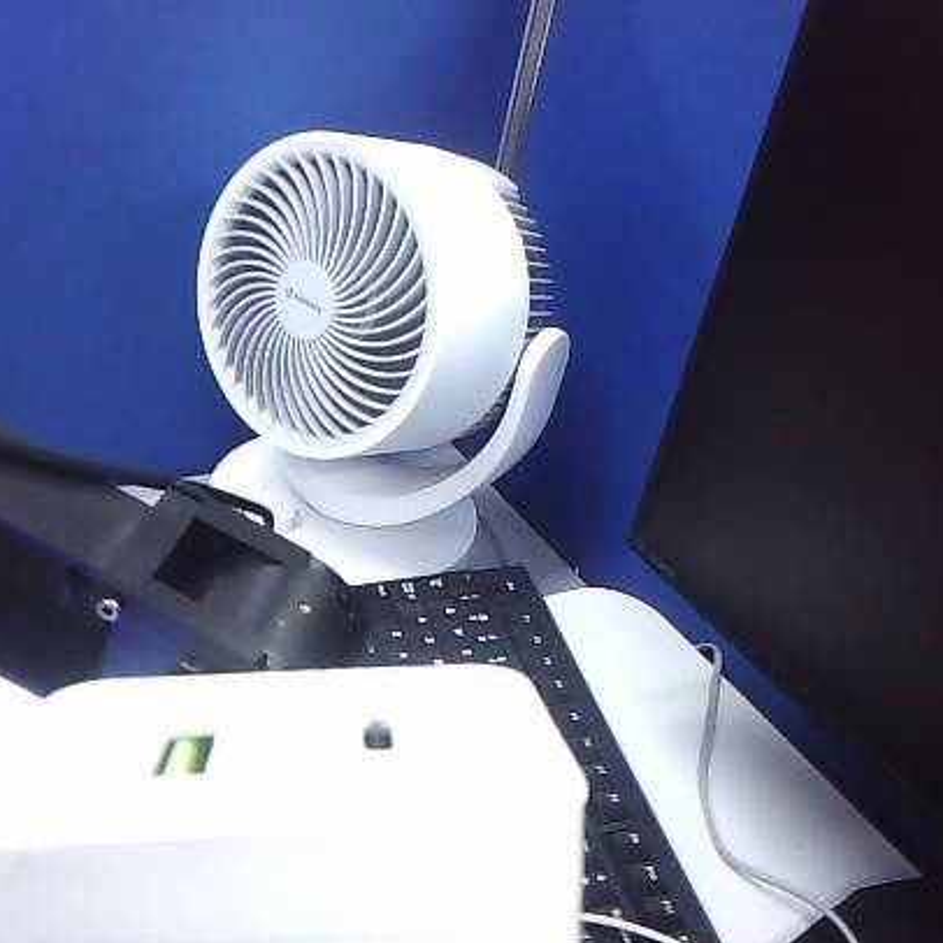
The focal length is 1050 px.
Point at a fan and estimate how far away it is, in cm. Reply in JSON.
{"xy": [370, 268], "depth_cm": 61.5}
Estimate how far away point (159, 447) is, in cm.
85.3
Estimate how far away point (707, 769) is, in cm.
64.2
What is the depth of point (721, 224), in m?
0.659
